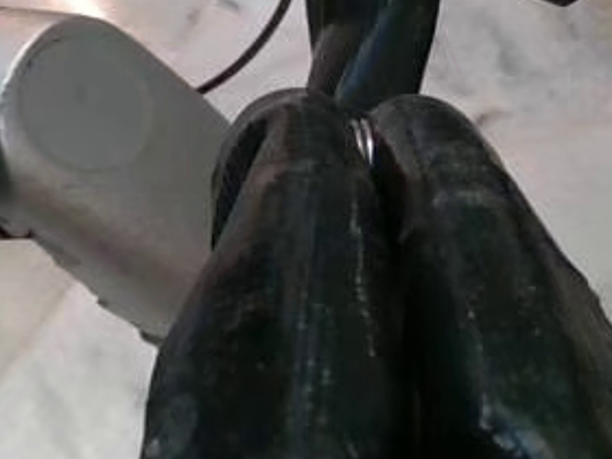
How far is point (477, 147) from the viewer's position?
0.082 m

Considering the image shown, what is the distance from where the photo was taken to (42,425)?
3.134 ft

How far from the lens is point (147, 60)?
329mm

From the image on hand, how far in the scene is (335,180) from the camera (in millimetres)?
72

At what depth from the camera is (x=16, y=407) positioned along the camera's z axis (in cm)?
96.6

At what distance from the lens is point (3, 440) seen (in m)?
0.950

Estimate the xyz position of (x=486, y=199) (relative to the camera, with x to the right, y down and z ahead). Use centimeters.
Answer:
(1.5, -0.2, 7.1)

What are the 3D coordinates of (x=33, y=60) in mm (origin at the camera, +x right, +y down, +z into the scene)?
(-95, -59, 303)

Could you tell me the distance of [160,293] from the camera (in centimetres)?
34.4

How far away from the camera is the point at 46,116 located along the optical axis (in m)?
0.303

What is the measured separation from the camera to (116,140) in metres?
0.317
